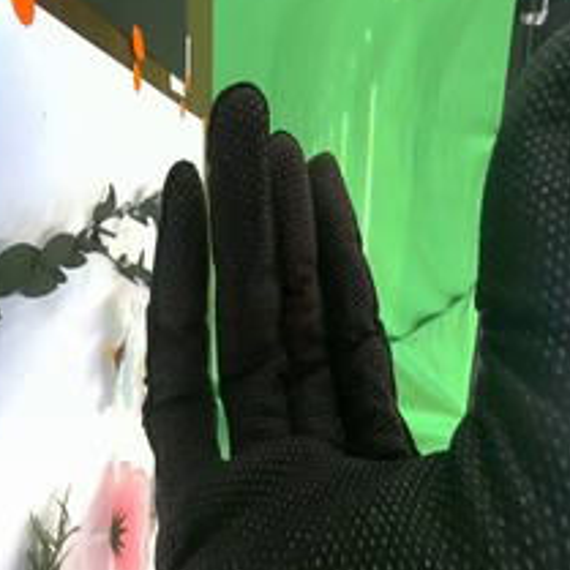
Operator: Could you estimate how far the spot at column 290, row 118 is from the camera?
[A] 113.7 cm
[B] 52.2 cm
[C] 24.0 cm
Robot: A
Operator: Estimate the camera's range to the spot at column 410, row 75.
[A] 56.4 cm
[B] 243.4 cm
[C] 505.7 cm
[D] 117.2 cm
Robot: D
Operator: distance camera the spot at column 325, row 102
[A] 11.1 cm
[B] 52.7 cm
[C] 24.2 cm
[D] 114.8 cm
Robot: D
